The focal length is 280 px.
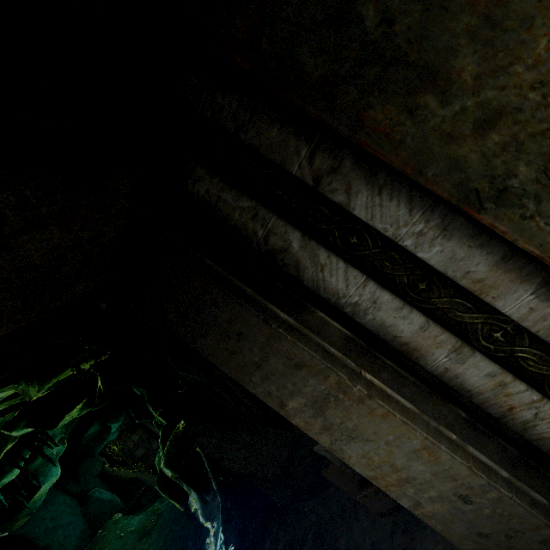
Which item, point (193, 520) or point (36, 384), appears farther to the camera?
point (193, 520)

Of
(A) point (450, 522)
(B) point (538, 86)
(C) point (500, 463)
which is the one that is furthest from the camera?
(A) point (450, 522)

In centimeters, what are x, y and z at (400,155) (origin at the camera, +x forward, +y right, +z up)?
(77, 35, 33)

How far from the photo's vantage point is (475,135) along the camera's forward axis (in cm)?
69

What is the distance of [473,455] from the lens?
1.25 m

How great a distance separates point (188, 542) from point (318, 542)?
956 centimetres

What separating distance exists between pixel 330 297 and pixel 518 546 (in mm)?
1447

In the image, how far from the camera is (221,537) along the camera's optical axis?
7898 mm

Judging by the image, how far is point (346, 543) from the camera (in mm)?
3547

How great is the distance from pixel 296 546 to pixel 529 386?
17.0 ft

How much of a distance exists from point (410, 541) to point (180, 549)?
38.8 feet

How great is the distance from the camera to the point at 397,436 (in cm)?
128

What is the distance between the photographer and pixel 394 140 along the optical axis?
756 millimetres

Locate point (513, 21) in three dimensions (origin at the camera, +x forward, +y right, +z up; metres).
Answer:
(0.59, 0.51, 0.55)

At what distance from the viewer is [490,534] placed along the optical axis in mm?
1304

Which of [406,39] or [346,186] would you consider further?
[346,186]

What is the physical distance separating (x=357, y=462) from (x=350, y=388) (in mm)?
502

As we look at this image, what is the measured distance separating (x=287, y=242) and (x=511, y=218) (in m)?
0.77

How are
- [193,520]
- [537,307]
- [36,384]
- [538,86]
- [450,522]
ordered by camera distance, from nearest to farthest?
1. [538,86]
2. [537,307]
3. [450,522]
4. [36,384]
5. [193,520]

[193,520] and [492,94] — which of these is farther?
[193,520]

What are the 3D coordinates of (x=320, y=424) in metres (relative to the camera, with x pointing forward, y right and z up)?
(1.43, 0.23, -0.78)

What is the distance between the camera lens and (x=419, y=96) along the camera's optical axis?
27.6 inches

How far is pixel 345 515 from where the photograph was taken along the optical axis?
12.7ft
